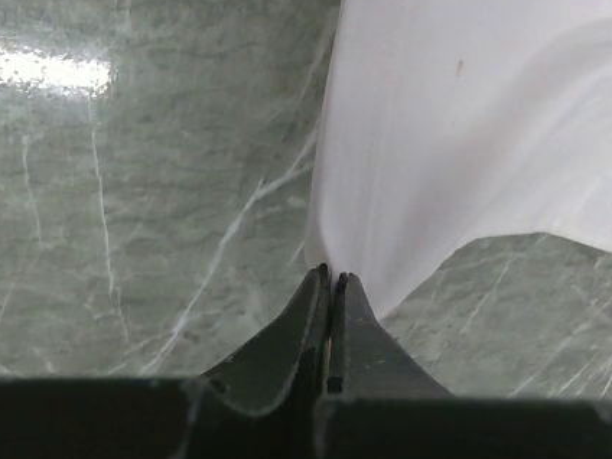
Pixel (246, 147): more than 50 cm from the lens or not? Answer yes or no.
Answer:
No.
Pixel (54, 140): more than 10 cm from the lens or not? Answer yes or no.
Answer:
Yes.
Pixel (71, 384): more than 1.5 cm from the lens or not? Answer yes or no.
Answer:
Yes.
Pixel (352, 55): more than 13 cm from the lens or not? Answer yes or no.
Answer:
Yes.
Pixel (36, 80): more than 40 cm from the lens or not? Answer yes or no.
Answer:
No.
